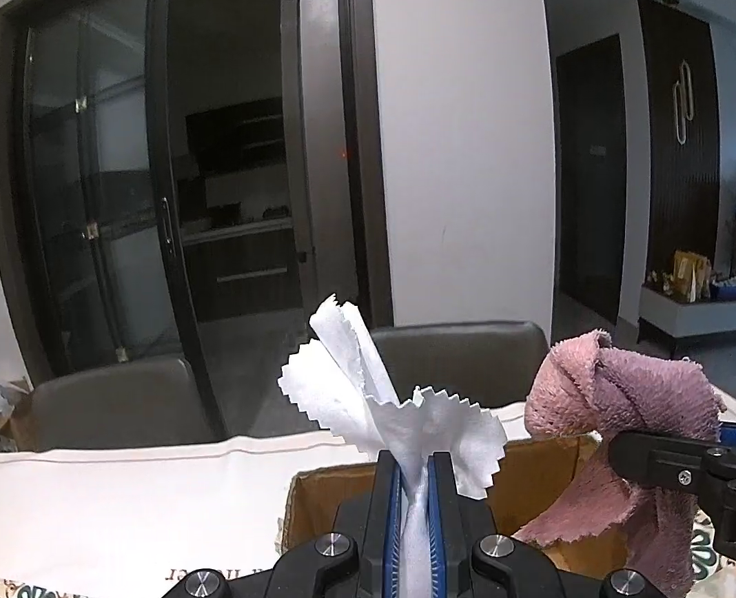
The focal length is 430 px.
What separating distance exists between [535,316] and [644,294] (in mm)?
1324

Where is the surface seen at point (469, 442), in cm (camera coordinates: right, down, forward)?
(3.0, 4.2, 11.6)

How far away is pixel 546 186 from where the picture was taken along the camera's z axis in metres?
1.312

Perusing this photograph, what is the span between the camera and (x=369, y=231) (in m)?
1.333

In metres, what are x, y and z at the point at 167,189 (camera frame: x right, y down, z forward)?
(-0.697, -0.393, 1.324)

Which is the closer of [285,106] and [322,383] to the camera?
[322,383]

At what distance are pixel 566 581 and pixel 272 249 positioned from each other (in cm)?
327.7

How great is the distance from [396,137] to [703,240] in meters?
2.295

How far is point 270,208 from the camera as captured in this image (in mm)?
3414

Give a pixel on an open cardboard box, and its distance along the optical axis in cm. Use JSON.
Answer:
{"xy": [529, 495], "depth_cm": 30.4}

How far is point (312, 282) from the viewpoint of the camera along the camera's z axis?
5.314 feet

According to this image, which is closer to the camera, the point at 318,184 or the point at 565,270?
the point at 318,184

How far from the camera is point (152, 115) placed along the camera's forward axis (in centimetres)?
123.8

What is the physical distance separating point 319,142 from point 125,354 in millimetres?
1101

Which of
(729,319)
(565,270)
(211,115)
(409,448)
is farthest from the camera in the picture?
(565,270)

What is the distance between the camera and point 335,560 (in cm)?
6.9

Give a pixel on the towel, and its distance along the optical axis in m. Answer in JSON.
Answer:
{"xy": [619, 413], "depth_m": 0.116}

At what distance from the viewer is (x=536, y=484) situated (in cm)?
30.1

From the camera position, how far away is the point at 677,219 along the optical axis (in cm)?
211.5
